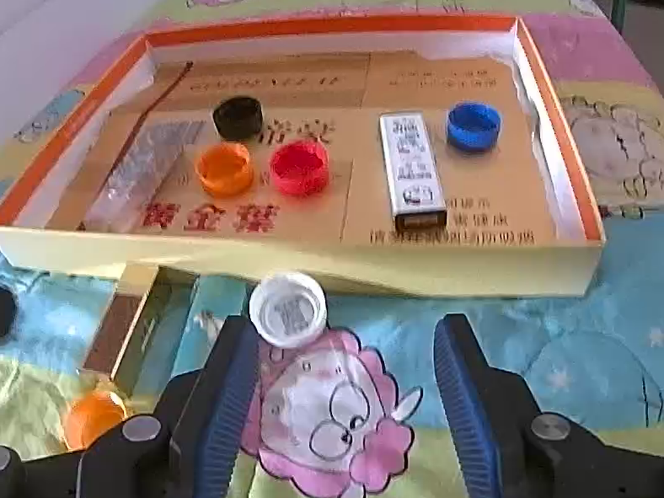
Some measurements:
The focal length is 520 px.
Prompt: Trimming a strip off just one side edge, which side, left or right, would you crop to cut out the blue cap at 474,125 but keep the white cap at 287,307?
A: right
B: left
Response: A

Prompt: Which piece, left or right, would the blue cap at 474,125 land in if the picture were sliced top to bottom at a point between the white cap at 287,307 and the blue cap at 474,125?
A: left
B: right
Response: B

